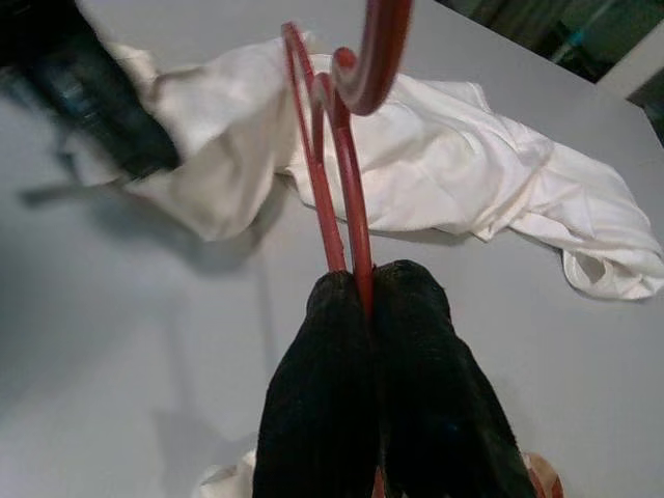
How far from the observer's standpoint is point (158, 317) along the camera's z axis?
8.71 inches

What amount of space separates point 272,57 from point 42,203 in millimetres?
154

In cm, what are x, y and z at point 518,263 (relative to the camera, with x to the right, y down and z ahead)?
(16.4, 1.3, 36.0)

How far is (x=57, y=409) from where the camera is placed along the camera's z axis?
187 millimetres

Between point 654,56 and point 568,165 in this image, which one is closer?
point 568,165

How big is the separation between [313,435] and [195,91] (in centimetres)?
19.9

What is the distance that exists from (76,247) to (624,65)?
1.059 m

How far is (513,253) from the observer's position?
36.4 centimetres

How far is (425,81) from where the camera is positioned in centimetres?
44.5

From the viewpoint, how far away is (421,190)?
330 mm

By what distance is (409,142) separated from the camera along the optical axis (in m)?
0.319

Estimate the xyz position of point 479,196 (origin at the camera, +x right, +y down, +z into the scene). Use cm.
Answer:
(12.8, -4.3, 35.0)

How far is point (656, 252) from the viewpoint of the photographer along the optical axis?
1.274 feet

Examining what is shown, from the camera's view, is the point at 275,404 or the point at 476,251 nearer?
the point at 275,404

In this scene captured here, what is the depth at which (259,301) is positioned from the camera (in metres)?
0.248

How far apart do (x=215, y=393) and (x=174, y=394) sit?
0.019 meters

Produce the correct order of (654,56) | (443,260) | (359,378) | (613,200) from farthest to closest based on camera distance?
(654,56) → (613,200) → (443,260) → (359,378)

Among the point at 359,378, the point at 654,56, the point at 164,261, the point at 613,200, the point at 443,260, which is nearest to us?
the point at 359,378

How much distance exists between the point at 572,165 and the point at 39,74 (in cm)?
44.7

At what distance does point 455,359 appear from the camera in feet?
0.208

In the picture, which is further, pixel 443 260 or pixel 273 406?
pixel 443 260

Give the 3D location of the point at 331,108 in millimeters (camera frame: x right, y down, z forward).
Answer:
(1, -31, 94)
